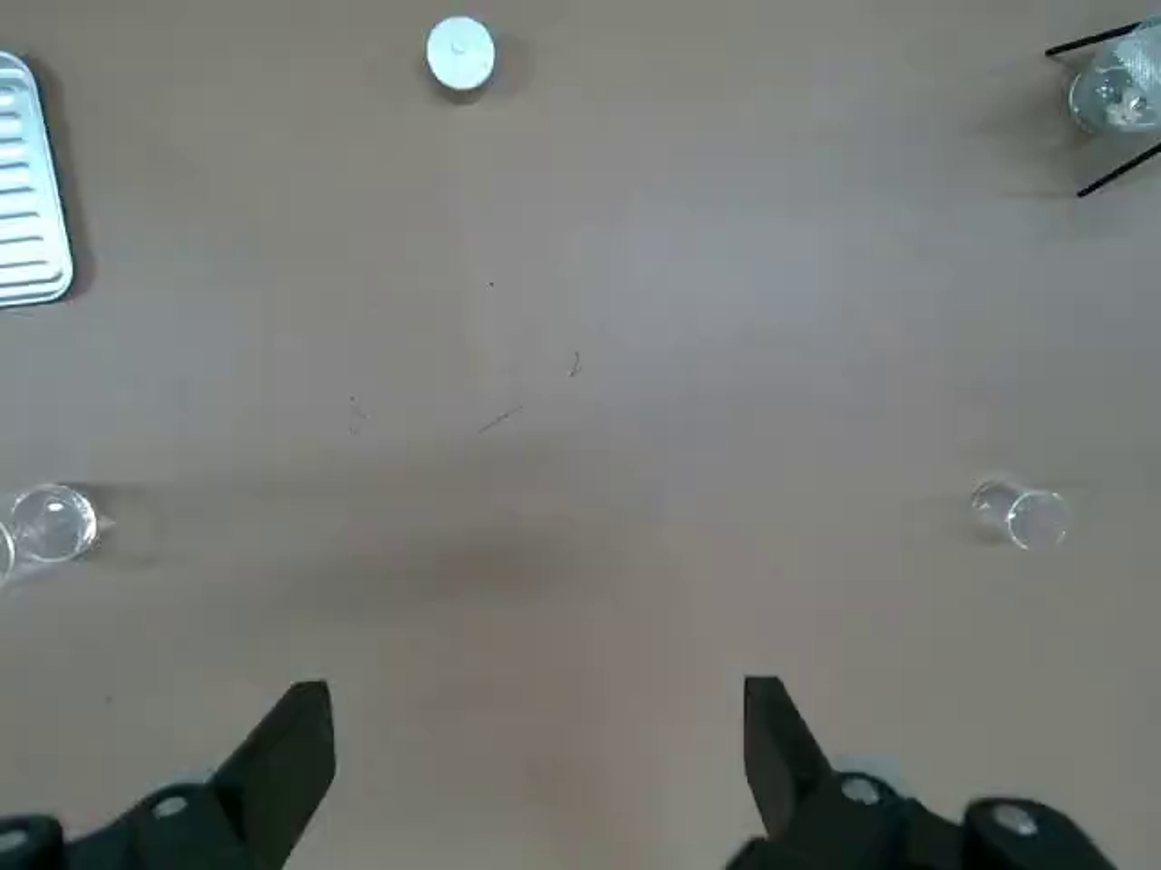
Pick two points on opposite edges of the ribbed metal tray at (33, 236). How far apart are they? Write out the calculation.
Actual size ≈ 17.1 cm
Edge pixels: (36, 89), (36, 301)
Apparent size = 301 − 89 = 212 px
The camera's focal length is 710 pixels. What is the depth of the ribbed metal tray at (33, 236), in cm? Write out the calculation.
Depth = focal length × actual size ÷ apparent size = 710 × 17.1 ÷ 212 = 57.3 cm
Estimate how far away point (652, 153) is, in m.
0.580
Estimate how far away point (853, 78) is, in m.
0.572
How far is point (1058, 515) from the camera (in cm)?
58.1
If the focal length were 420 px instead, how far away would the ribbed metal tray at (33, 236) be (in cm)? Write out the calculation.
Depth = focal length × actual size ÷ apparent size = 420 × 17.1 ÷ 212 = 33.9 cm
